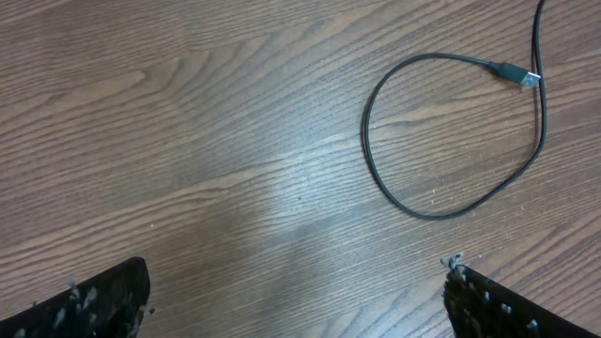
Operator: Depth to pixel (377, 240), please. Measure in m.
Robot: 0.296 metres
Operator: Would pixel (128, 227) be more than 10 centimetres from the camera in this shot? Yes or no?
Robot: Yes
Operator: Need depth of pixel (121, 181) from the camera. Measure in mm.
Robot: 279 millimetres
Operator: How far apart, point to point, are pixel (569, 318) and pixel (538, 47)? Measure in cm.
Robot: 28.8 centimetres
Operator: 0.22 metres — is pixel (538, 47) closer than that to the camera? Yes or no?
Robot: No
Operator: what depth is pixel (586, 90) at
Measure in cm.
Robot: 33.5 centimetres
